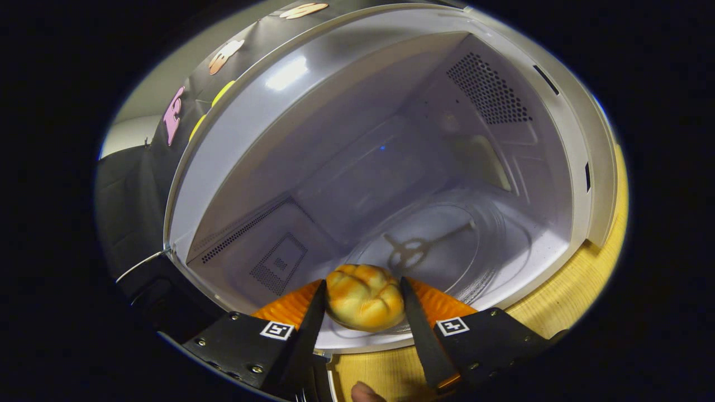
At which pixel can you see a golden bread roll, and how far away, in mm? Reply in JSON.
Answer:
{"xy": [364, 297], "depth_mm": 114}

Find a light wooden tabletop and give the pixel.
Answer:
(586, 290)

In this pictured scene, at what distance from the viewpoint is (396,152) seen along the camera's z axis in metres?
0.295

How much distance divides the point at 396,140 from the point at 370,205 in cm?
14.1

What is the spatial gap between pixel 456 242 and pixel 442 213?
67 mm

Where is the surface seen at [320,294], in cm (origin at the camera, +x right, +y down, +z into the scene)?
(-3.1, 7.4, 12.0)

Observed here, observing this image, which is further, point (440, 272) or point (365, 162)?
point (365, 162)

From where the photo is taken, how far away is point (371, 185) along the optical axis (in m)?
0.322

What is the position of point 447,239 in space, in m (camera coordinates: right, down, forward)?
(0.100, 0.042, 0.196)

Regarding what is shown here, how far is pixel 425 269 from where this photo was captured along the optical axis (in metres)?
0.183

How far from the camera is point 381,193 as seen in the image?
0.326 metres

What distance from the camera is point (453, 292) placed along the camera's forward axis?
0.131 meters

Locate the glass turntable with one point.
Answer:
(458, 245)

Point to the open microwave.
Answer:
[578,184]

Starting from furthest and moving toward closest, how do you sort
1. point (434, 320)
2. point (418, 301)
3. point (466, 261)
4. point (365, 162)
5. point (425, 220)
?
point (365, 162) → point (425, 220) → point (466, 261) → point (418, 301) → point (434, 320)

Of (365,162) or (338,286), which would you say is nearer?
(338,286)

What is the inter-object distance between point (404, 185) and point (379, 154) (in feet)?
0.252

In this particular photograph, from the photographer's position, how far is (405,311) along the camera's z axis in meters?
0.111

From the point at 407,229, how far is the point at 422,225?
0.082 ft

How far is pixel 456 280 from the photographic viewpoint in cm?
14.1

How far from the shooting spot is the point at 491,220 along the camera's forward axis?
0.542ft
